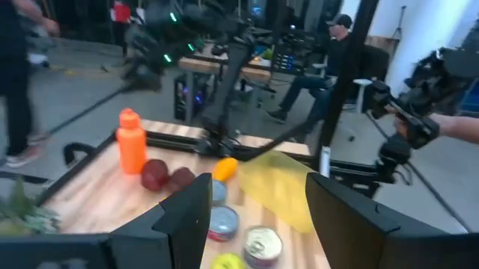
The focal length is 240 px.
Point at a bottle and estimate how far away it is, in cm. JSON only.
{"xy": [132, 152], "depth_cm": 70.0}
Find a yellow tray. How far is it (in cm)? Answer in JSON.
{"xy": [278, 187], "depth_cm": 76.5}
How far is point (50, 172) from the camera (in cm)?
192.7
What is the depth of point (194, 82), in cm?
218.9
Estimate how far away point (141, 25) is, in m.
0.500
